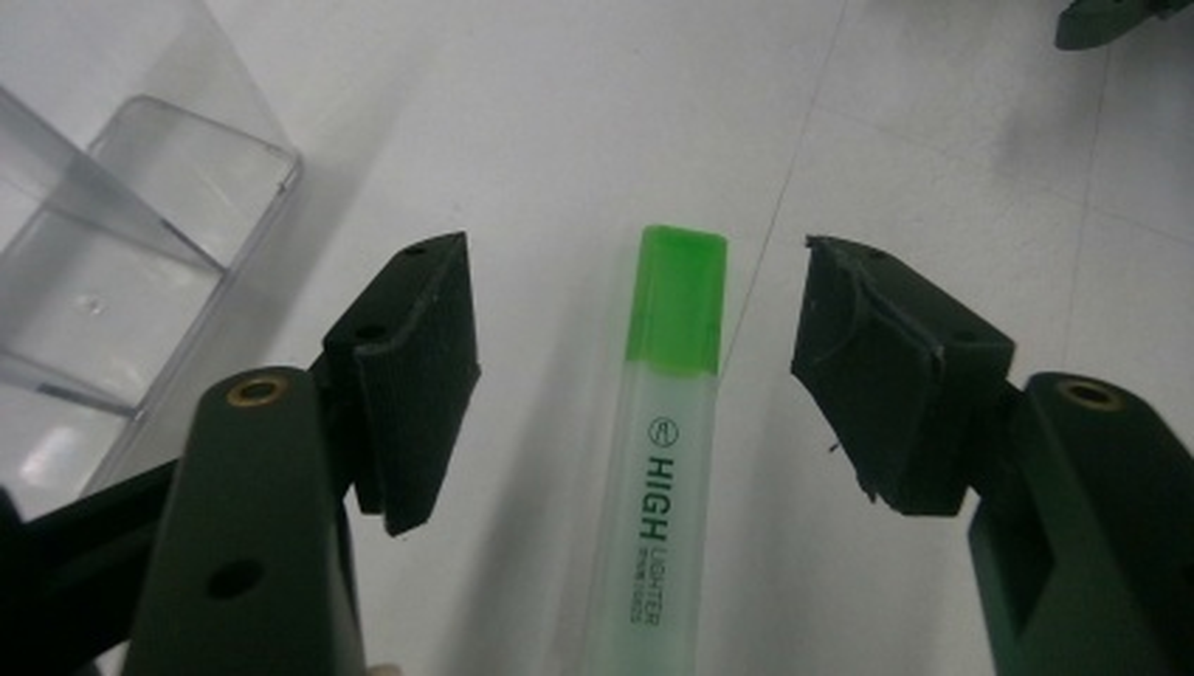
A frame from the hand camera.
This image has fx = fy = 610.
How far is the translucent green cap from me, looking through this camera?
Answer: around 14.9 cm
What gripper opening do I need for the translucent green cap?
Answer: around 2.2 cm
